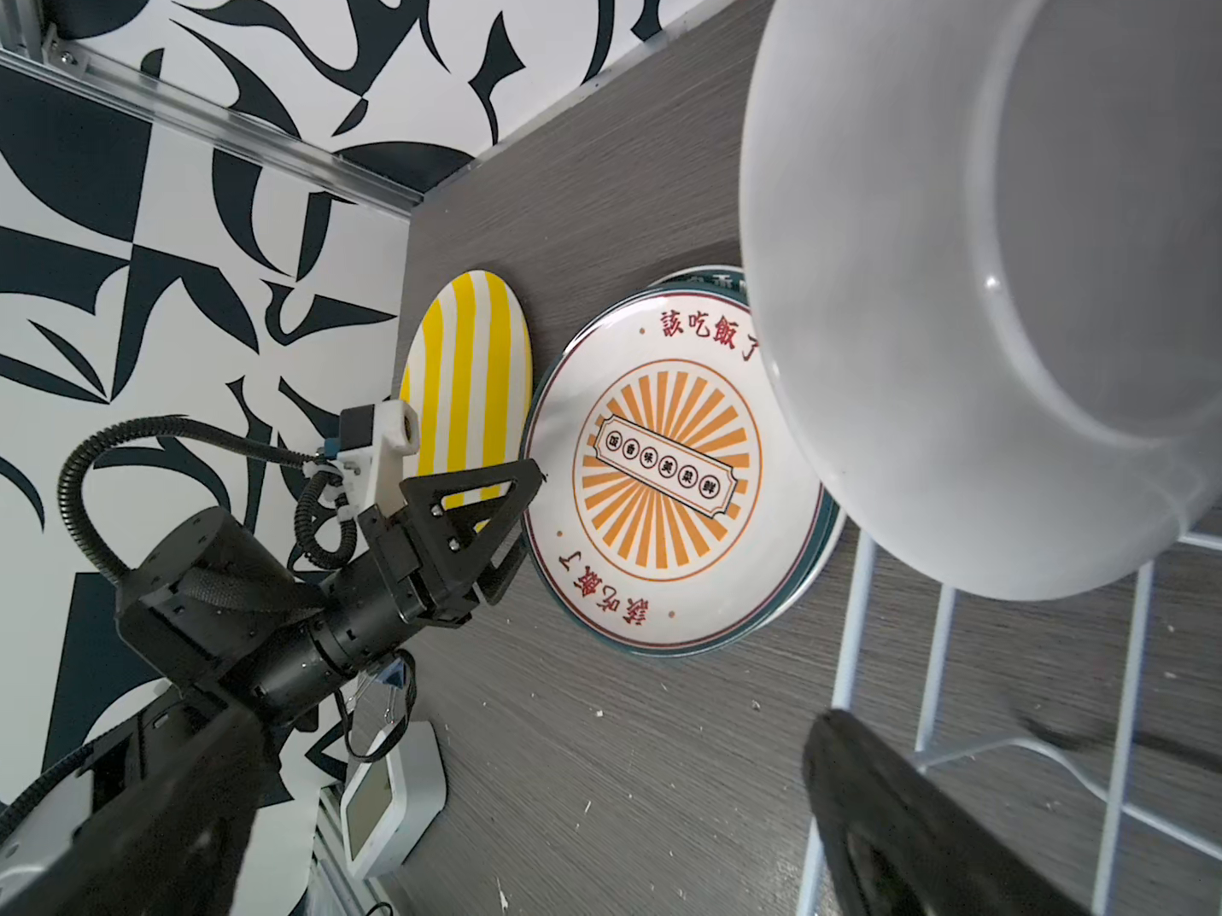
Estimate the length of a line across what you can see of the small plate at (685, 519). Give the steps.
Physical span ≈ 20.4 cm
Edges: (592, 324), (735, 640)
Apparent span = √((735 - 592)² + (640 - 324)²) = 347 px
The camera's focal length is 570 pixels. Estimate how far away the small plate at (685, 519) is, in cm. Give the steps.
Depth = focal length · physical span / apparent span = 570 · 20.4 / 347 = 33.5 cm
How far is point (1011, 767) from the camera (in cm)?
21.9
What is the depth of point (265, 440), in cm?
70.7
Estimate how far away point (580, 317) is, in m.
0.468
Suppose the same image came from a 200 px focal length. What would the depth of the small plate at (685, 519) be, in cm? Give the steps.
Depth = focal length · physical span / apparent span = 200 · 20.4 / 347 = 11.8 cm
